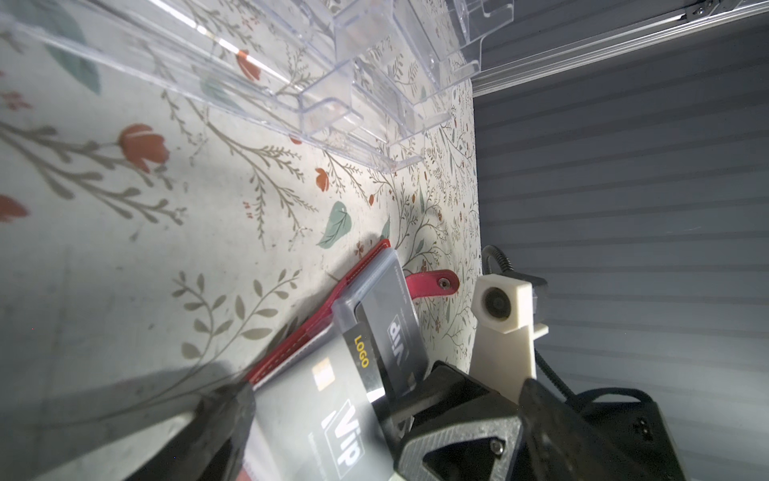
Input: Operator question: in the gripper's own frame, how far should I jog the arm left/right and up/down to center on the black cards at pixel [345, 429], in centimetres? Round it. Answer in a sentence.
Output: Aligning the claw with the black cards at pixel [345, 429] in the tool frame takes 2 cm to the left and 4 cm down.
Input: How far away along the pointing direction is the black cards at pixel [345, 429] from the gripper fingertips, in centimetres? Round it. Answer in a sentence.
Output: In the pointing direction, the distance still to close between the jaws and the black cards at pixel [345, 429] is 1 cm.
